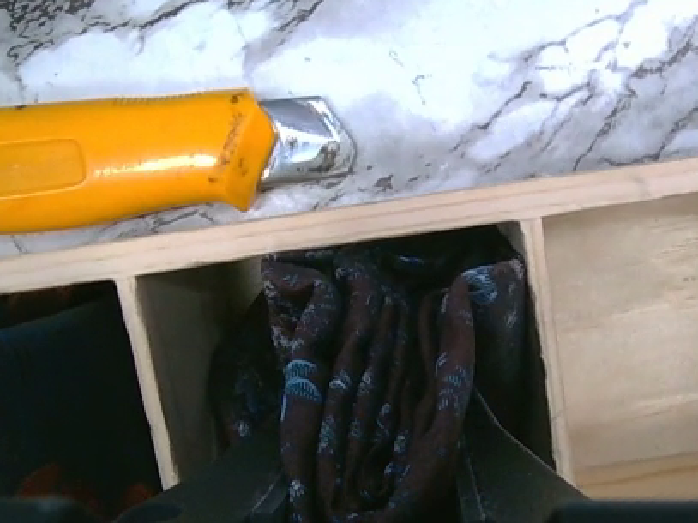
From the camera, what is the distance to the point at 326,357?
114mm

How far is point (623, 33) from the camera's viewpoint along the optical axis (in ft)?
0.535

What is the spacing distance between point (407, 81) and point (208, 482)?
0.380 feet

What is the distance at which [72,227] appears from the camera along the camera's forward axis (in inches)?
6.70

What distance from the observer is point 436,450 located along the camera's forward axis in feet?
0.317

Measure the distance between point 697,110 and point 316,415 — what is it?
4.96 inches

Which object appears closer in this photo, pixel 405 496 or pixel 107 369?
pixel 405 496

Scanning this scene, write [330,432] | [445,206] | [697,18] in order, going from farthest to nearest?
[697,18]
[445,206]
[330,432]

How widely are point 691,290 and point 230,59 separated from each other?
0.433 feet

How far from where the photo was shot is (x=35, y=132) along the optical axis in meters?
0.163

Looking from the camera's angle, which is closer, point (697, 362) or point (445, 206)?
point (445, 206)

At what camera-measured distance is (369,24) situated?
6.69 inches

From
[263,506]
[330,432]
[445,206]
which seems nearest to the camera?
[263,506]

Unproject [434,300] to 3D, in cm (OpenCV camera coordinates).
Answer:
(1.5, 0.7, 12.0)

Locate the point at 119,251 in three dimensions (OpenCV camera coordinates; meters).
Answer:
(-0.044, -0.002, 0.136)

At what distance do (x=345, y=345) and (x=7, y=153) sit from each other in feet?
0.326

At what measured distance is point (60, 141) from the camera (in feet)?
0.534

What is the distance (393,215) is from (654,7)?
92mm

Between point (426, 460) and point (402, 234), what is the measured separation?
0.047m

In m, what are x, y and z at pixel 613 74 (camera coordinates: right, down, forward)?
(0.066, -0.047, 0.164)

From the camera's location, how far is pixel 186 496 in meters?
0.081

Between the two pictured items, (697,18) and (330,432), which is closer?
(330,432)

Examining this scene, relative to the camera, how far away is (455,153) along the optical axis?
0.171m
